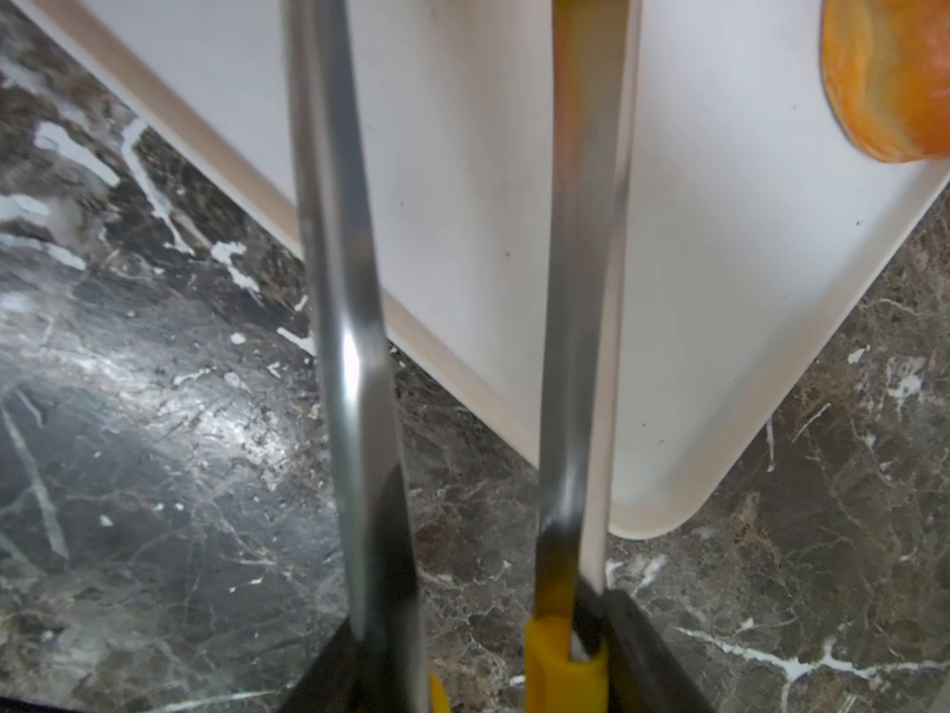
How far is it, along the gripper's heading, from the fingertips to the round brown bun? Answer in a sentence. The forward offset of the round brown bun from the gripper's fingertips along the approach axis is 11.2 cm.
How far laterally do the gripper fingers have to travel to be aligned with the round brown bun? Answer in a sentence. To be in line with the round brown bun, the fingertips should slide 15.3 cm right.
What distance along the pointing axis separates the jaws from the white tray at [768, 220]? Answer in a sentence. The approach-axis offset between the TCP and the white tray is 11.8 cm.
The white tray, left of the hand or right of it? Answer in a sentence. With the gripper as reference, the white tray sits to the right.
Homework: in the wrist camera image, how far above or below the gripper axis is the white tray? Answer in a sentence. In the gripper frame, the vertical correction needed to align with the white tray is 6.3 cm up.
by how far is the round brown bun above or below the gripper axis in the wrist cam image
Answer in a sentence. The TCP, moving up or down in the tool frame to center on the round brown bun, needs to go 11.0 cm up.
